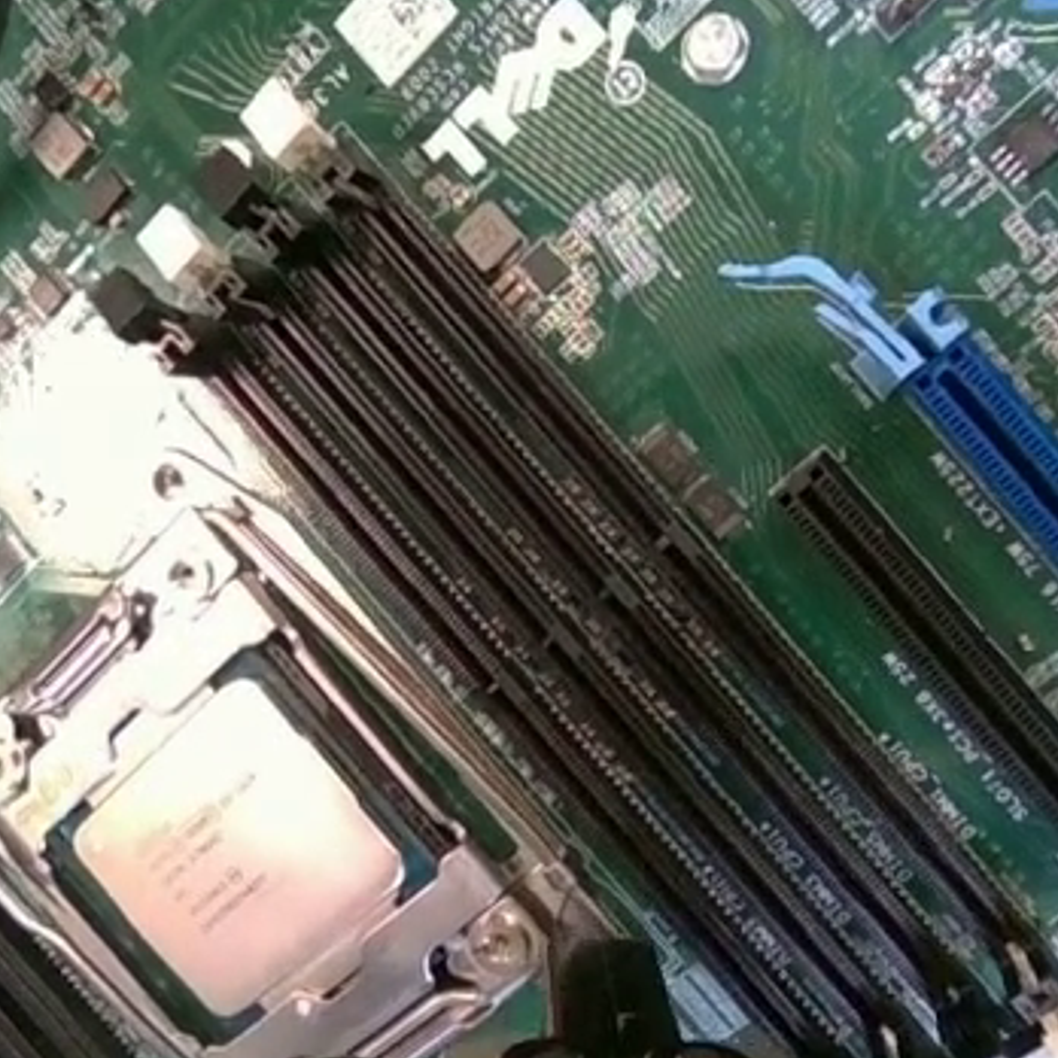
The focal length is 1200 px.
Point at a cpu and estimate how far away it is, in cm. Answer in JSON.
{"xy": [241, 852], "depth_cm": 17.5}
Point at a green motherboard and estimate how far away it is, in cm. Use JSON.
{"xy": [743, 226], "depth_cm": 14.9}
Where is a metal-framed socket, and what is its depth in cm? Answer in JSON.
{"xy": [442, 974], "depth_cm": 17.3}
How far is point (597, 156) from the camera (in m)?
0.152
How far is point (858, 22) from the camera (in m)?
0.142
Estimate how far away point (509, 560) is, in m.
0.160
